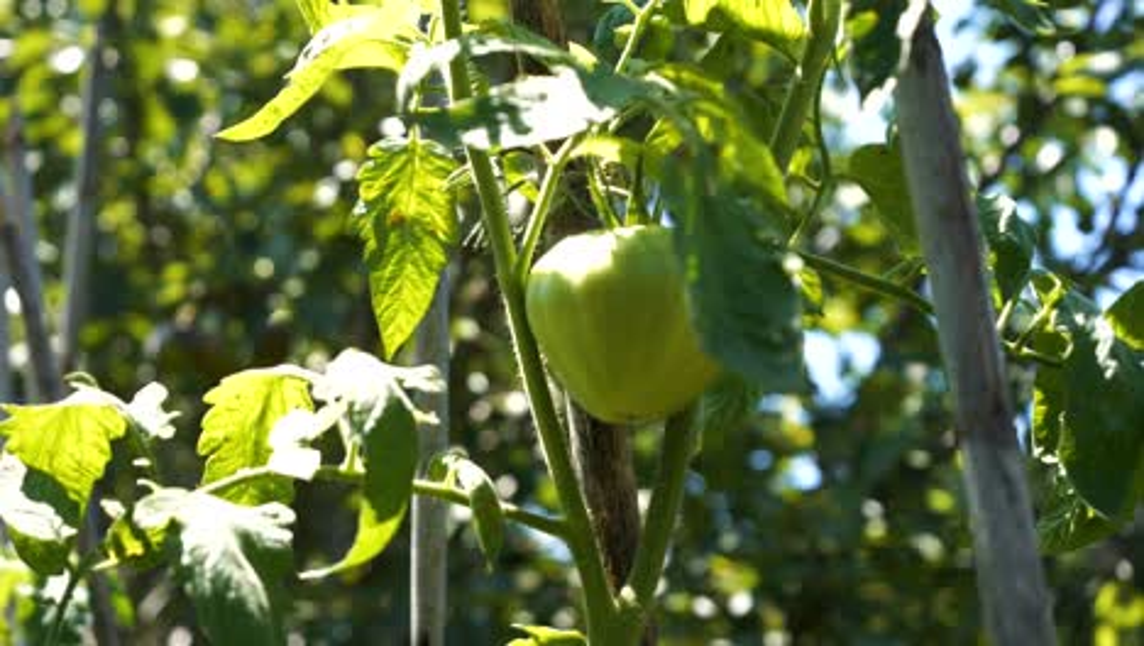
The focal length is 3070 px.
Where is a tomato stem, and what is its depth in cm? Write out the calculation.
Position in the image: (663, 505)
Opposite edges: (639, 603), (693, 404)
Apparent size = √((693 - 639)² + (603 - 404)²) = 206 px
Actual size ≈ 7.3 cm
Depth = focal length · actual size / apparent size = 3070 · 7.3 / 206 = 108.8 cm
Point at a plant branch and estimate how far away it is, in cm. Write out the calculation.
Position in the image: (416, 488)
Opposite edges: (201, 488), (563, 522)
Apparent size = √((563 - 201)² + (522 - 488)²) = 364 px
Actual size ≈ 12.9 cm
Depth = focal length · actual size / apparent size = 3070 · 12.9 / 364 = 108.8 cm
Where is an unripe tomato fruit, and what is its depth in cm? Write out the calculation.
Position in the image: (617, 324)
Opposite edges: (573, 236), (666, 414)
Apparent size = √((666 - 573)² + (414 - 236)²) = 201 px
Actual size ≈ 7.0 cm
Depth = focal length · actual size / apparent size = 3070 · 7.0 / 201 = 106.9 cm
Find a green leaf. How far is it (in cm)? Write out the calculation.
Position in the image: (521, 96)
Opposite edges: (399, 89), (656, 94)
Apparent size = √((656 - 399)² + (94 - 89)²) = 257 px
Actual size ≈ 8.3 cm
Depth = focal length · actual size / apparent size = 3070 · 8.3 / 257 = 99.1 cm
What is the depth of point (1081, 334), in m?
1.114
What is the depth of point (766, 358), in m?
0.952
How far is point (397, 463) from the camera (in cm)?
102.7
